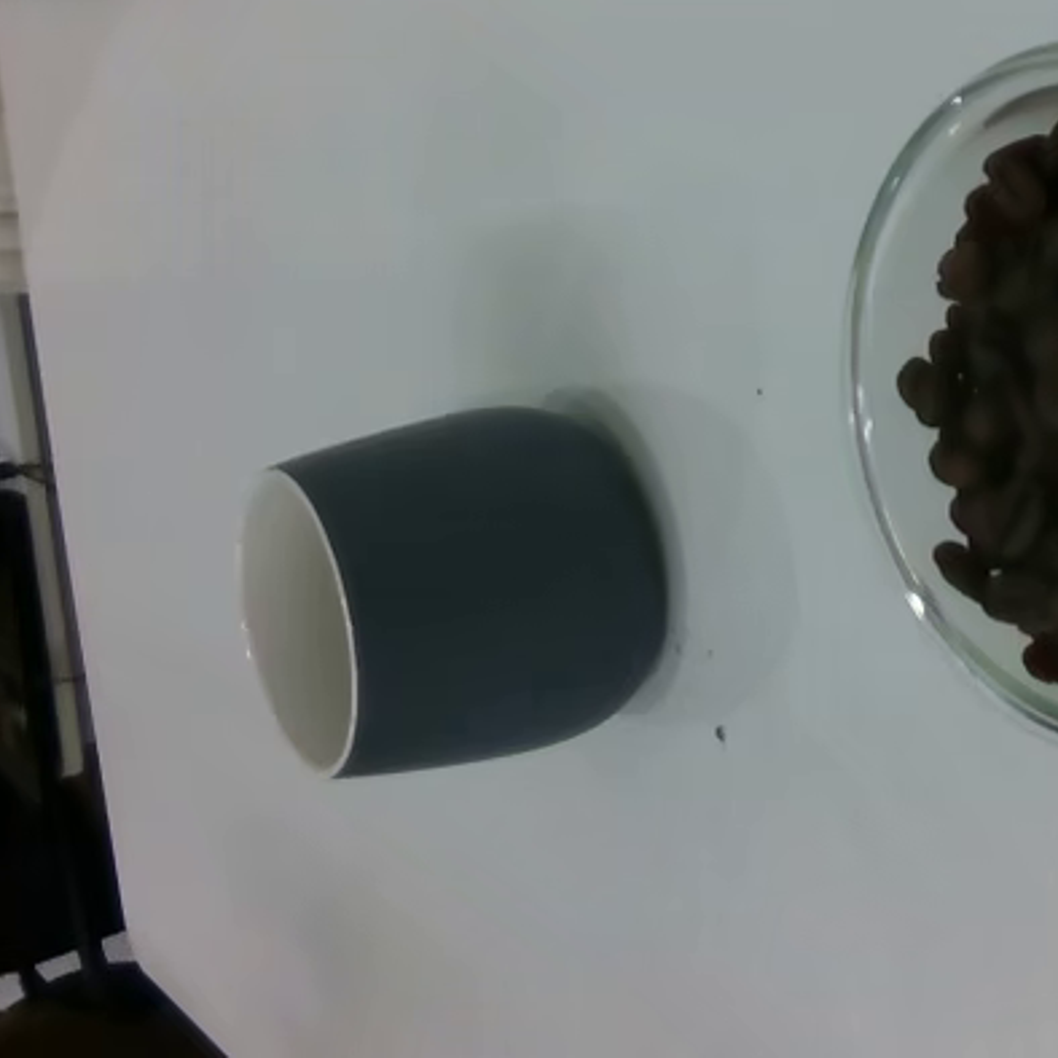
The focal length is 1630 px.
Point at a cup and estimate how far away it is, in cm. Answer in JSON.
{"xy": [452, 575], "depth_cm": 39.1}
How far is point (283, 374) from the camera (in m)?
0.629
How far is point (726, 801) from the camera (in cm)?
42.5
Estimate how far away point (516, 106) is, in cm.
45.4
